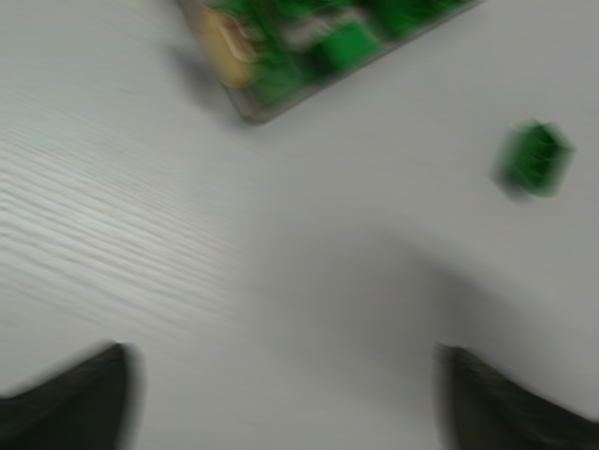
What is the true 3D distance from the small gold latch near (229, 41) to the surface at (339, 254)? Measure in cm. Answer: 13.9
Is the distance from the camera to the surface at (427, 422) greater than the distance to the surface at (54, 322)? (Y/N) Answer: Y
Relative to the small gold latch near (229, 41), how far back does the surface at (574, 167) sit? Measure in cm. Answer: 19.5
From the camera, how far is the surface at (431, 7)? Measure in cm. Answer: 42.0
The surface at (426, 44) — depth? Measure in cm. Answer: 43.9
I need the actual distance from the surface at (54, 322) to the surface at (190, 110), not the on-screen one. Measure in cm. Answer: 13.4
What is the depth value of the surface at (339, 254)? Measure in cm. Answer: 37.6
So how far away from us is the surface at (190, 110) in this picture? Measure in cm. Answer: 34.2
